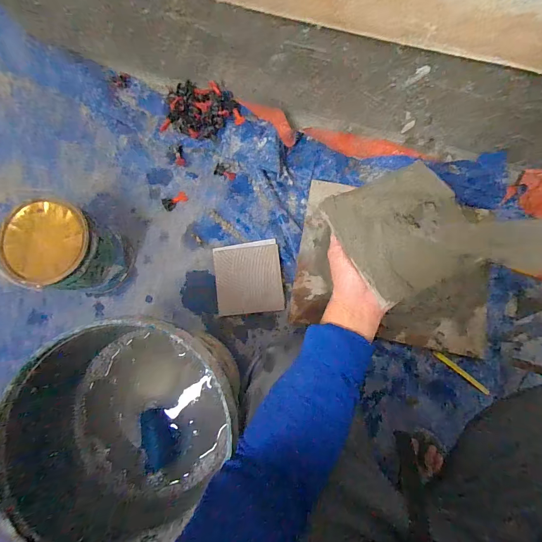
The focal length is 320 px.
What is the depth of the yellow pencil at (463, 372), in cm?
70.3
